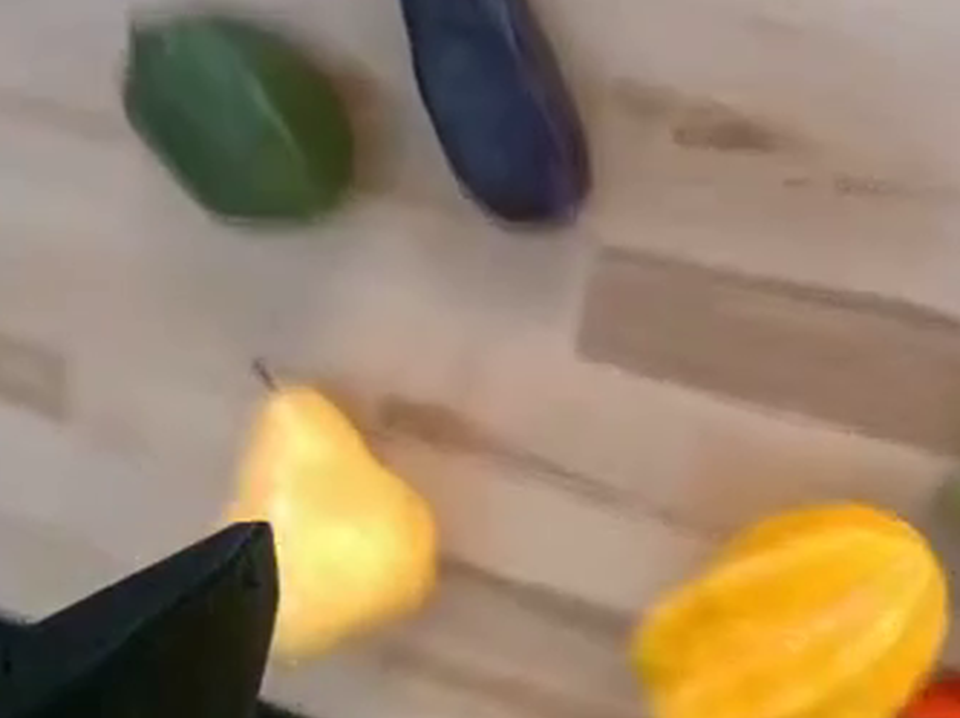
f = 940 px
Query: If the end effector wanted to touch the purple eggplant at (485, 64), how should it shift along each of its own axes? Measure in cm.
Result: Move the gripper 2.8 cm left, 5.2 cm up and 17.8 cm forward.
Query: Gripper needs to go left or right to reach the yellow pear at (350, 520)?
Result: Left, I think.
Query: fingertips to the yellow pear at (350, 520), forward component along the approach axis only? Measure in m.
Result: Looks like 0.168 m.
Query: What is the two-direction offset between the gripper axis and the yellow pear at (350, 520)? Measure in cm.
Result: The in-plane displacement from the gripper axis to the yellow pear at (350, 520) amounts to 7.3 cm left and 8.4 cm down.
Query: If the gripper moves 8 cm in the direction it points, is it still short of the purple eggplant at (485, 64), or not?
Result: yes
